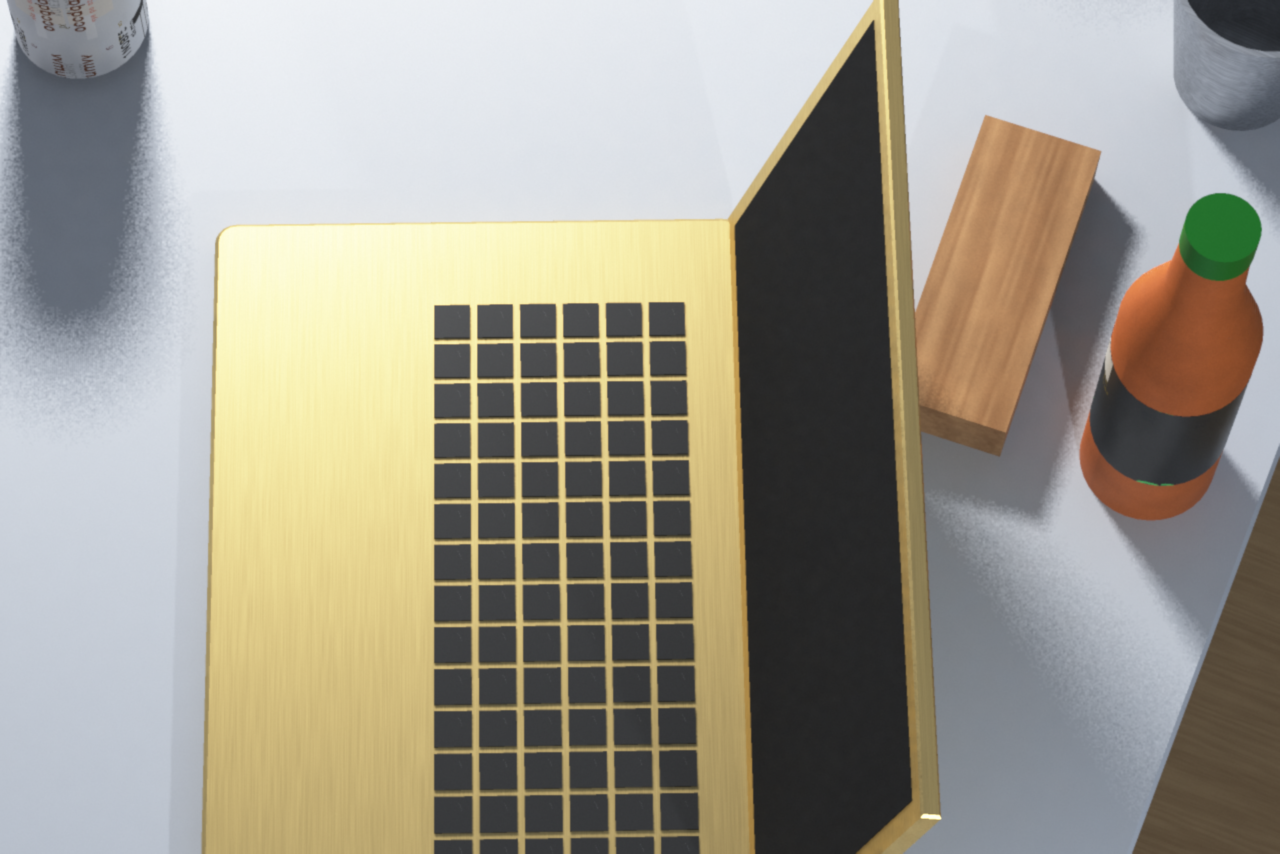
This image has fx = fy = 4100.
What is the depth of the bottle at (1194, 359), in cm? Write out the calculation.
Physical size ≈ 5.9 cm
Edge pixels: (1111, 335), (1250, 376)
Size in the image = sqrt((1250 - 1111)^2 + (376 - 335)^2) = 145 px
Depth = focal length * physical size / size in the image = 4100 * 5.9 / 145 = 166.8 cm
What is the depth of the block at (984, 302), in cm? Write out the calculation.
Physical size ≈ 14.9 cm
Edge pixels: (939, 436), (1042, 133)
Size in the image = sqrt((1042 - 939)^2 + (436 - 133)^2) = 320 px
Depth = focal length * physical size / size in the image = 4100 * 14.9 / 320 = 190.9 cm
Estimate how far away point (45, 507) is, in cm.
178.7
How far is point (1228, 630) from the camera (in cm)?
253.3
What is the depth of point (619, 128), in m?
1.864
